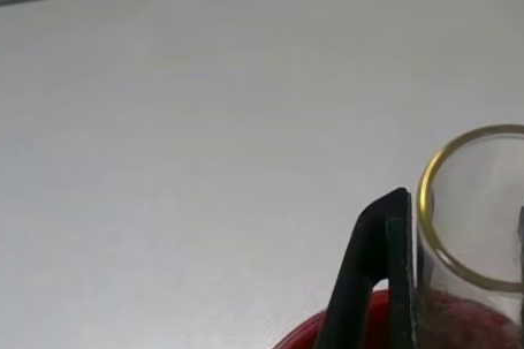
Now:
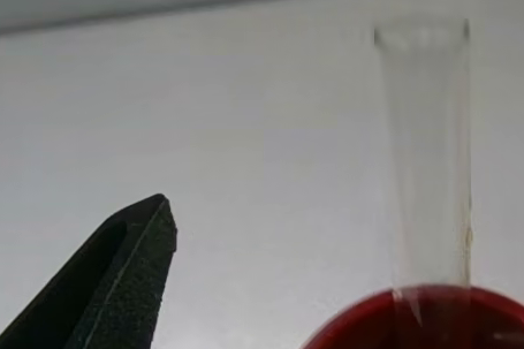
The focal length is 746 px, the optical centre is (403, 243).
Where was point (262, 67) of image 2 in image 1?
[229, 44]
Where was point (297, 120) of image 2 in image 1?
[268, 101]
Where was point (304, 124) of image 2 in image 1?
[275, 106]
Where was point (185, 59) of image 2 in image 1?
[147, 36]
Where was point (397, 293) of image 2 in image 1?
moved
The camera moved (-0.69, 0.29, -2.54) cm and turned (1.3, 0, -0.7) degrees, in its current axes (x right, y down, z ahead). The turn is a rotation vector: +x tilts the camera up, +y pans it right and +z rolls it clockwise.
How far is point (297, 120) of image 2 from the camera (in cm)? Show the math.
In image 1: (268, 101)
Lens distortion: small
Corrected for the turn = (268, 101) rotated by (-1.3, 0, 0.7) degrees = (270, 117)
Shift in x = 270 - 297 = -27 px
Pixels from centre = 270 - 403 = -133 px
Depth = (focal length * move right - pixels from centre * move ahead) / shift = (746 * (-0.69) - (-133) * (-2.54)) / (-27) = (-514.74 - 337.82) / (-27) = -852.56 / (-27) = 31.6 cm
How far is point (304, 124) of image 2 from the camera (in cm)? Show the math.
In image 1: (275, 106)
Lens distortion: small
Corrected for the turn = (275, 106) rotated by (-1.3, 0, 0.7) degrees = (277, 122)
Shift in x = 277 - 304 = -27 px
Pixels from centre = 277 - 403 = -126 px
Depth = (focal length * move right - pixels from centre * move ahead) / shift = (746 * (-0.69) - (-126) * (-2.54)) / (-27) = (-514.74 - 320.04) / (-27) = -834.78 / (-27) = 30.9 cm
